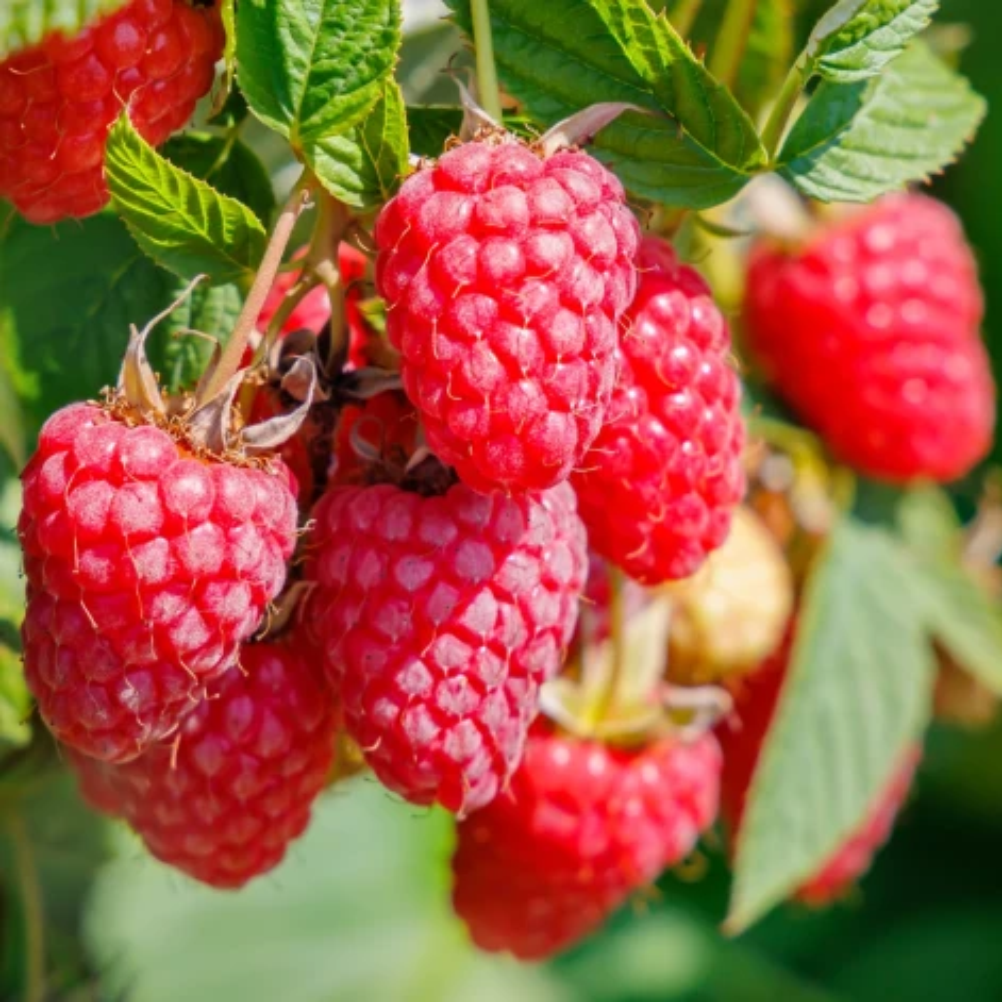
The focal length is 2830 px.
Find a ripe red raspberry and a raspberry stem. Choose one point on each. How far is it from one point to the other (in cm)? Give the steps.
Ripe red raspberry: at (507, 305), depth ≈ 19.3 cm
Raspberry stem: at (256, 294), depth ≈ 18.9 cm
Difference in the image plane ≈ 1.7 cm
Depth difference = 19.3 − 18.9 = 0.4 cm
Straight-line distance = √(difference in the image plane² + depth difference²) = √(1.7² + 0.4²) = 1.7 cm
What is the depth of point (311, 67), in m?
0.191
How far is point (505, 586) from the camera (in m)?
0.206
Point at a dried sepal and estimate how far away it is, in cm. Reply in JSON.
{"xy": [290, 420], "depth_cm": 19.6}
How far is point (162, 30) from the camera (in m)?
0.195
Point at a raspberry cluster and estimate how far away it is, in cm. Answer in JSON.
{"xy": [460, 511], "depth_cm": 20.6}
